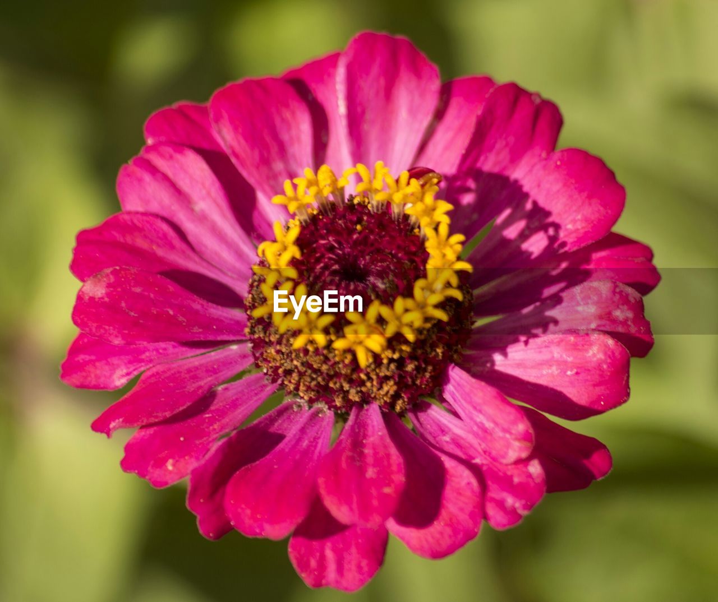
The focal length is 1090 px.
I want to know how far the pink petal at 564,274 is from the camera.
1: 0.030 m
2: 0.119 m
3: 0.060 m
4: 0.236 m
2
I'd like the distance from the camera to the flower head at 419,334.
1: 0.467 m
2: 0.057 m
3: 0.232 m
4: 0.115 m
4
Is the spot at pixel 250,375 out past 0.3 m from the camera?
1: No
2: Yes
1
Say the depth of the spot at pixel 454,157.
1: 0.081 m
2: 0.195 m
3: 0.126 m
3
